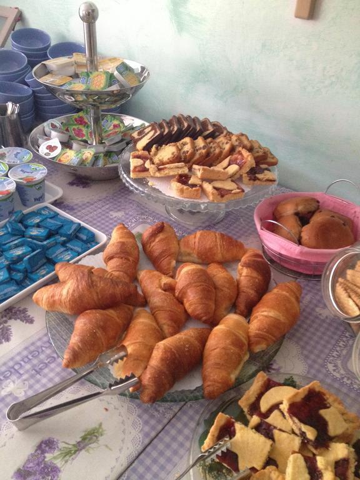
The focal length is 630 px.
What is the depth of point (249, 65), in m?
1.240
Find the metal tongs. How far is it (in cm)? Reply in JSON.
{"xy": [64, 385], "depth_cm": 80.1}
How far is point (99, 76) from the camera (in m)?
1.166
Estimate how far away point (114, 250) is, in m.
0.976
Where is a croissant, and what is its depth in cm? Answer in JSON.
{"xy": [86, 294], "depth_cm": 88.1}
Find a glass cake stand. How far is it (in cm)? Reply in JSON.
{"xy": [185, 205], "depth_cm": 104.6}
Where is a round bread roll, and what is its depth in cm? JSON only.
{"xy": [326, 234], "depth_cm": 98.5}
